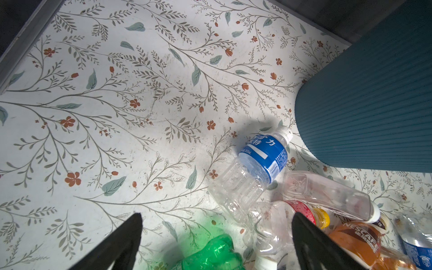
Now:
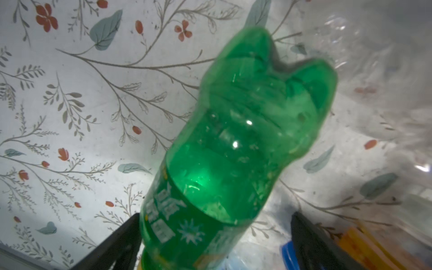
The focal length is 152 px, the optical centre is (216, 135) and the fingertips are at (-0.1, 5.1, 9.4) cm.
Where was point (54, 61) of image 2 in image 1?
[68, 203]
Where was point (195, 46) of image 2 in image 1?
[164, 192]
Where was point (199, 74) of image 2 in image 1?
[165, 205]
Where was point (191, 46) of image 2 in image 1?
[161, 192]
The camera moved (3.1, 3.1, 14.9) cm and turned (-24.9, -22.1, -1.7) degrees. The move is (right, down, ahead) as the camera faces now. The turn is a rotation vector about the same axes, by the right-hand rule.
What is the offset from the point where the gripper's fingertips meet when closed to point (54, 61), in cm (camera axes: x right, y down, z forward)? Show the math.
Match in image 1: (68, 203)
Lens distortion: small
With the camera's turn undone = (68, 203) rotated by (24.9, 22.1, 1.7) degrees = (160, 123)
Disparity in x = 160 - 54 = 106 px
Pixels from centre = 160 - 216 = -56 px
Depth = (focal length * move right - pixels from centre * move ahead) / disparity = (152 * 3.1 - (-56) * 14.9) / 106 = (471.2 - (-834.4)) / 106 = 1305.6 / 106 = 12.3 cm
Right of the camera: about -13.2 cm
Down from the camera: about -5.6 cm
Offset = (right, down, depth) - fingertips = (-13.2, -5.6, 12.3) - (-0.1, 5.1, 9.4) = (-13.1, -10.7, 2.9) cm
If I closed now, would that point be between the fingertips? no
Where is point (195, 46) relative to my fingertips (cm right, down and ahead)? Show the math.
Match in image 1: (164, 192)
Lens distortion: small, but non-square pixels can throw off triangulation
Estimated depth: about 10.8 cm
Right of the camera: about -1.4 cm
Down from the camera: about -5.9 cm
Offset = (right, down, depth) - fingertips = (-1.4, -5.9, 10.8) - (-0.1, 5.1, 9.4) = (-1.3, -11.0, 1.4) cm
If I closed now, would that point be between the fingertips? no
